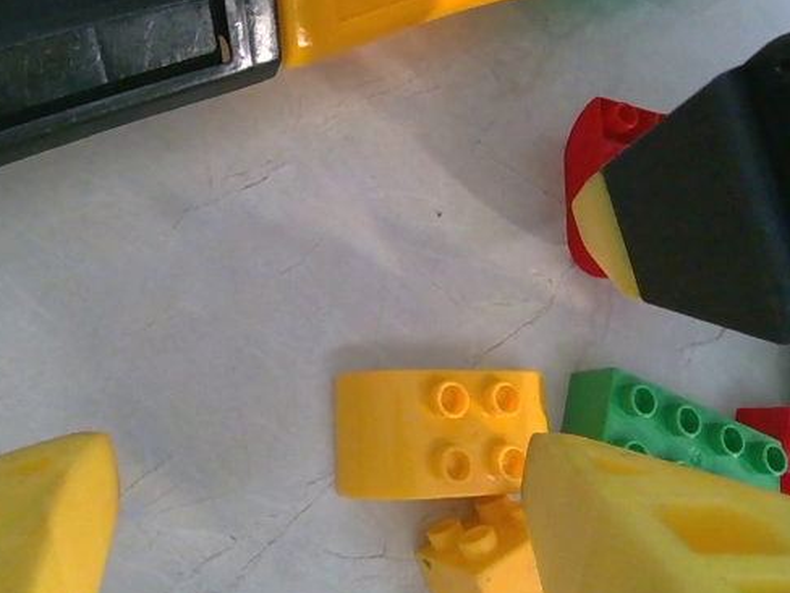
In the wrist camera view, aligning the jaws with the red lego at column 607, row 125 takes a move of 10 cm to the right and 1 cm up.
The camera sees the green lego at column 619, row 409 at a depth of 18 cm.
To line up with the yellow lego at column 420, row 433, the gripper must shift right.
With respect to the gripper tips, the lateral displacement of the green lego at column 619, row 409 is 9 cm to the right.
Relative to the camera, the yellow lego at column 420, row 433 sits at a depth of 16 cm.
The remaining forward travel before the fingers are even with the red lego at column 607, row 125 is 14 cm.
